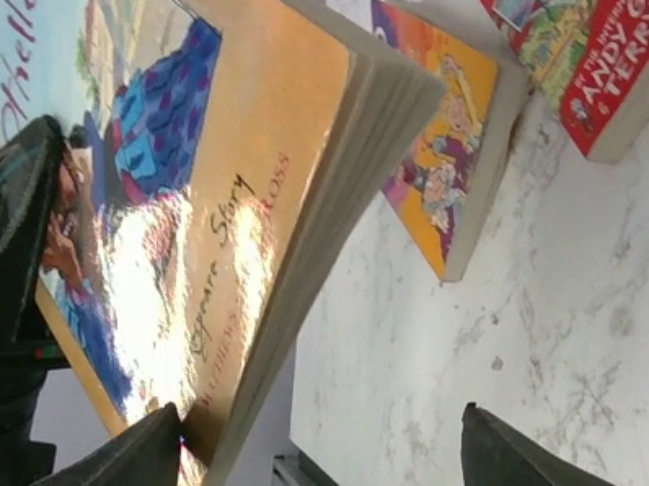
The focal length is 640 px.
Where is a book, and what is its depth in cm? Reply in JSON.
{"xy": [442, 188], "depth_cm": 38.9}
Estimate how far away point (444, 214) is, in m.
0.39
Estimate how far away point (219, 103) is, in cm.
12.4
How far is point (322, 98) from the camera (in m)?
0.10
